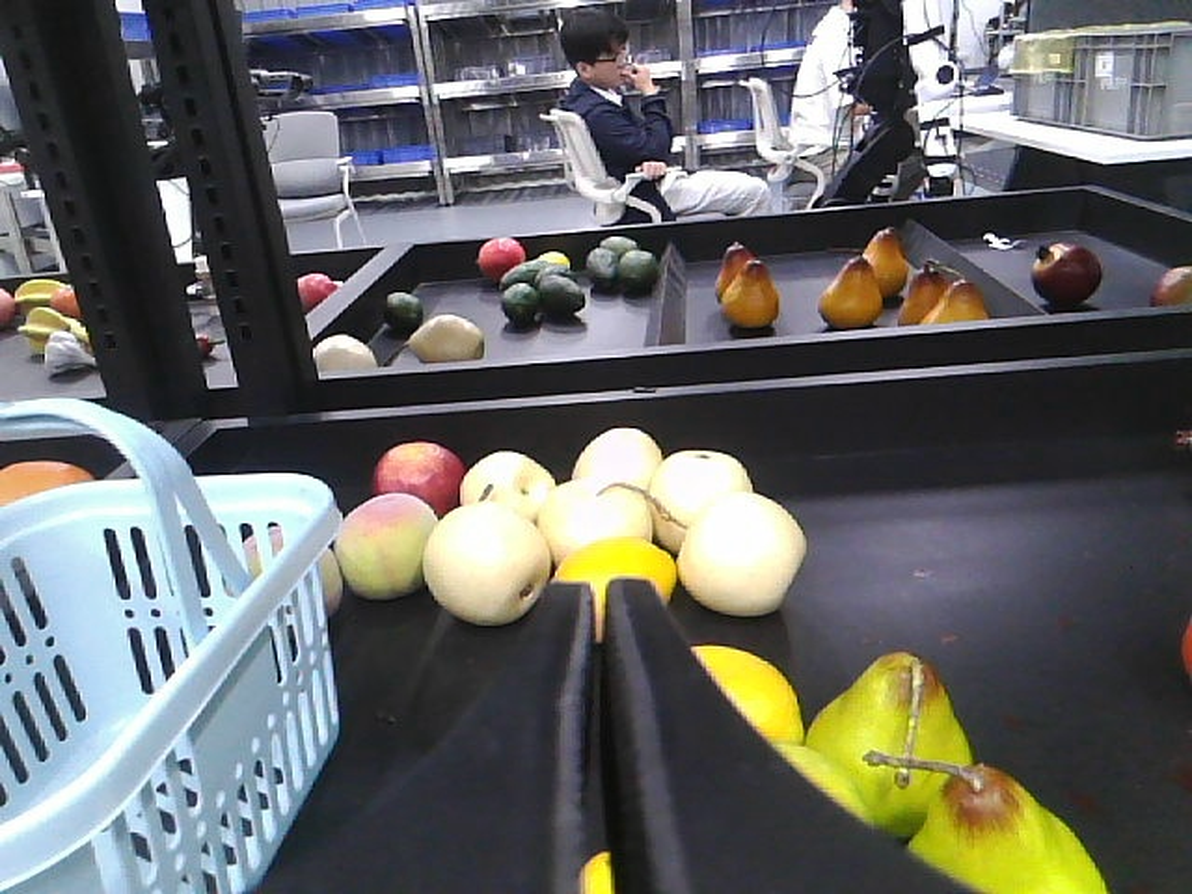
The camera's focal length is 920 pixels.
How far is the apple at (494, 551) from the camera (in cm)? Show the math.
Actual span ≈ 7.8 cm
Endpoints: (451, 612), (521, 515)
Span in the image = √((521 - 451)² + (612 - 515)²) = 120 px
Distance = focal length · actual span / span in the image = 920 · 7.8 / 120 = 59.8 cm
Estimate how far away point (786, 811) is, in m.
0.07
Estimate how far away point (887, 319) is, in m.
1.16
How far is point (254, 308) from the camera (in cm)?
84.3
